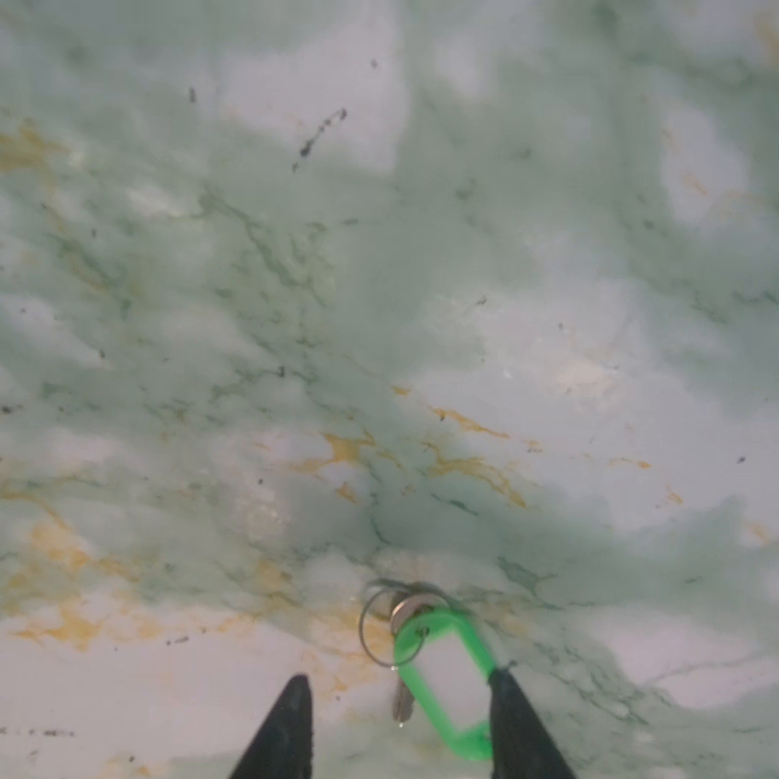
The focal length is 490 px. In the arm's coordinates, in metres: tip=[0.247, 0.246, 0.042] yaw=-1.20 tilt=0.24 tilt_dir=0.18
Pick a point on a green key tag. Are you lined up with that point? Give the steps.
Green key tag: at (447, 660)
Spot straight below the gripper: (383, 600)
Gap right in the picture ≈ 0.018 m
Gap up in the picture ≈ -0.018 m
Picture right, in the arm's axes = (cos(yaw), sin(yaw)) = (cos(-1.20), sin(-1.20)) = (0.362, -0.932)
Picture up, in the arm's axes = (-sin(yaw), cos(yaw)) = (0.932, 0.362)
Move = gap right × picture right + gap up × picture up = 0.018 × (0.362, -0.932) + (-0.018) × (0.932, 0.362) = (-0.010, -0.023) m
New position = tip + move = (0.247, 0.246) + (-0.010, -0.023) = (0.237, 0.223) m
Length of the move = √((-0.010)² + (-0.023)²) = 0.025 m
Lined up (within 0.02 m)? 0.025 ≥ 0.02, so no
